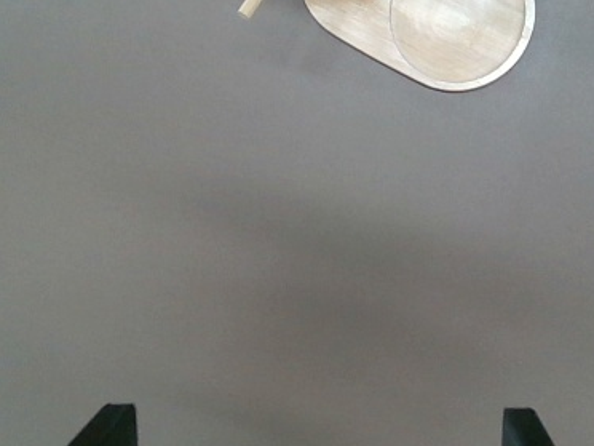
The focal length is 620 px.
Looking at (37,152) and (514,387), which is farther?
(37,152)

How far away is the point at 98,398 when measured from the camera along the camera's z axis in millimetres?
677

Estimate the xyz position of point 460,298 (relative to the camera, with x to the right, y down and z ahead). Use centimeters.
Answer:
(15.5, 7.1, 57.6)

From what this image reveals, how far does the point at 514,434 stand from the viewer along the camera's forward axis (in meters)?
0.139

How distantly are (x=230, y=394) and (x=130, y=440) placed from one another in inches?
19.86

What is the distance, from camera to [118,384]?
0.668 m

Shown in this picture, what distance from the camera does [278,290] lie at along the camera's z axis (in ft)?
2.009

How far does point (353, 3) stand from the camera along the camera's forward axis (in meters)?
0.541

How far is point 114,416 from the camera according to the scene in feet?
0.492

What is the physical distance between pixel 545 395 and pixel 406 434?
13.9 cm

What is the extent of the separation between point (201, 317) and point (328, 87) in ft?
0.850

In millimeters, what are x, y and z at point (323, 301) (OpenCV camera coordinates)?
(27, 75, 605)

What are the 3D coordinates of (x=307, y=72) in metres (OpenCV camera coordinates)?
(0.010, -0.139, 0.567)

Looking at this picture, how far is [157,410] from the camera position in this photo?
665 mm

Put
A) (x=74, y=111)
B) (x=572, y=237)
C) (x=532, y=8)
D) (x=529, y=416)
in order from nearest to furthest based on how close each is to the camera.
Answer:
1. (x=529, y=416)
2. (x=532, y=8)
3. (x=572, y=237)
4. (x=74, y=111)

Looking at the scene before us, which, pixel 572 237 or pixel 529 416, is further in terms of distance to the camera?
pixel 572 237

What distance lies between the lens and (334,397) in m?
0.621

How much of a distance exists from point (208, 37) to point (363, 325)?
12.20 inches

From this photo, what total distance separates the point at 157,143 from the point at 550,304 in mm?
403

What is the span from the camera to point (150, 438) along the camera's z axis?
67.2cm

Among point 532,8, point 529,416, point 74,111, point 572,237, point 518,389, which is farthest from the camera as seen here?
point 74,111

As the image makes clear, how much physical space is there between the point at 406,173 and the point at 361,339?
0.167m

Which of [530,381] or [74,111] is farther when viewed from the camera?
[74,111]
